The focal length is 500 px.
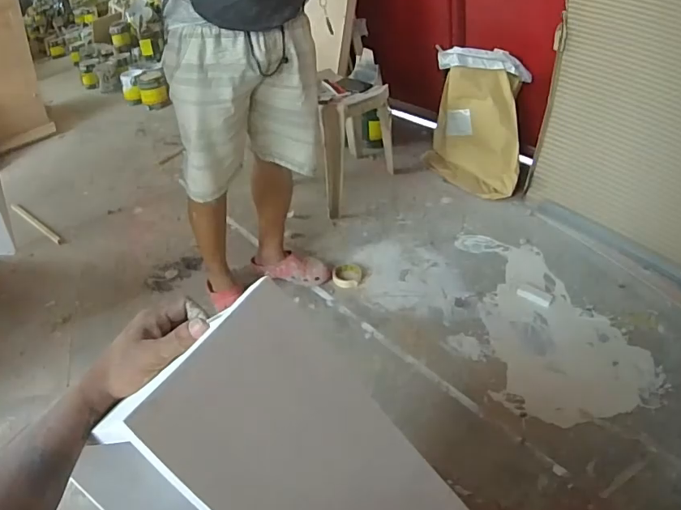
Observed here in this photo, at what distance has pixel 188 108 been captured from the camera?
996 millimetres

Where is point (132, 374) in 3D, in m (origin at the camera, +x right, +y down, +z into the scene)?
(-0.184, 0.114, 0.417)

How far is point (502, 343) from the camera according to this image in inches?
51.34

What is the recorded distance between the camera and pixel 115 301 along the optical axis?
145.9 cm

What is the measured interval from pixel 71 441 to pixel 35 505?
0.241 feet

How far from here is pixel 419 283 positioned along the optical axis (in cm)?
152.2

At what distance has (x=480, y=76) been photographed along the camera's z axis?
1.81m

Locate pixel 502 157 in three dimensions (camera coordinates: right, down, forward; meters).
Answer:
(0.646, -0.360, 1.860)

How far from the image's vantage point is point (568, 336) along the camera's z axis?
130.8 centimetres

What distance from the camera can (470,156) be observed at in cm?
192.1

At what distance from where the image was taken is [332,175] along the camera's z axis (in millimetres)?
1819

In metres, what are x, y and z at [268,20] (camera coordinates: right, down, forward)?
(-0.136, -0.480, 0.933)

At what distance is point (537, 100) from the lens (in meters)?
1.92
